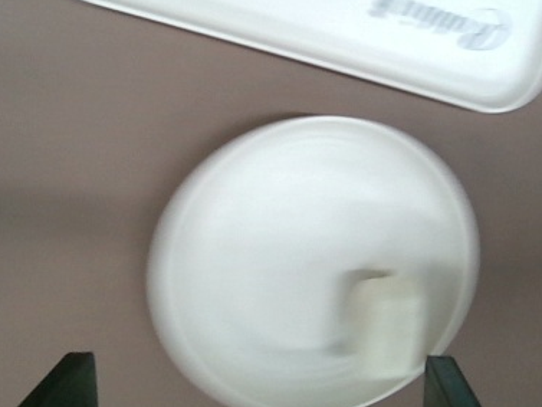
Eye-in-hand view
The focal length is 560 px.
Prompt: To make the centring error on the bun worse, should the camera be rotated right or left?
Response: Left

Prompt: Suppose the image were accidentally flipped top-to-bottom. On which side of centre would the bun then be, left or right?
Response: Right

